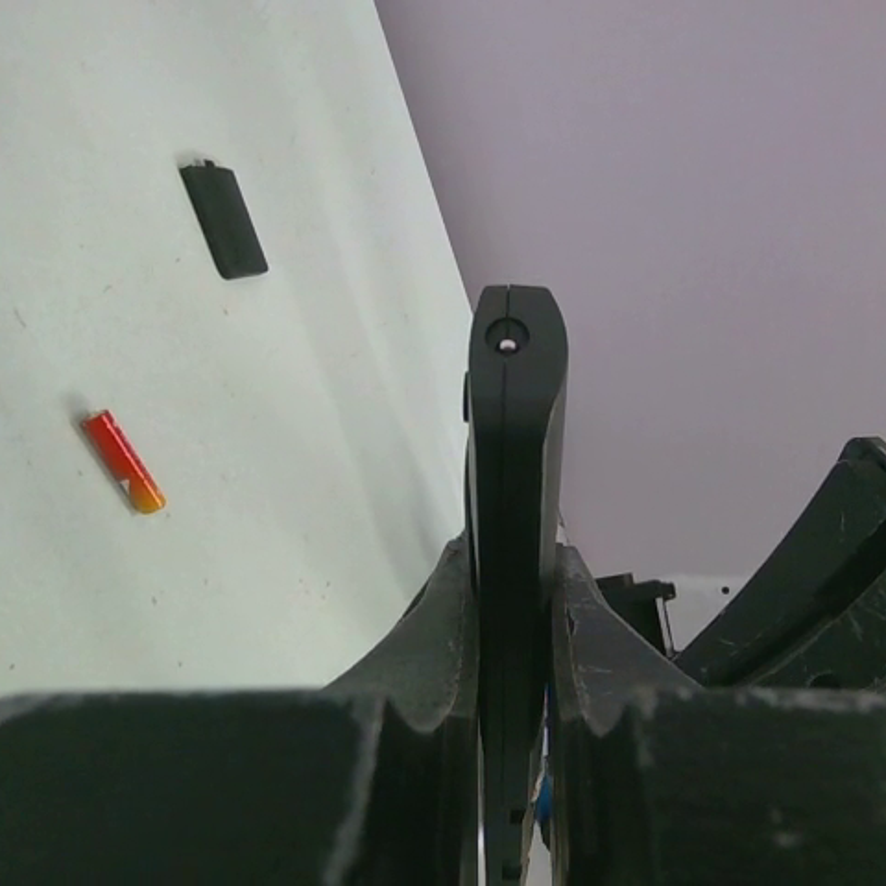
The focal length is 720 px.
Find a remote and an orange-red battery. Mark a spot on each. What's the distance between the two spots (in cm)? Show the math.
Remote: pixel (515, 445), depth ≈ 9.1 cm
Orange-red battery: pixel (124, 460), depth ≈ 27.4 cm
Offset across the image ≈ 15.3 cm
Depth offset = 27.4 - 9.1 = 18.3 cm
Total distance = sqrt(offset across the image^2 + depth offset^2) = sqrt(15.3^2 + 18.3^2) = 23.9 cm
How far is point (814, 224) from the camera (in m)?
0.696
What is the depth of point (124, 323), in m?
0.298
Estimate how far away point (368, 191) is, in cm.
55.7
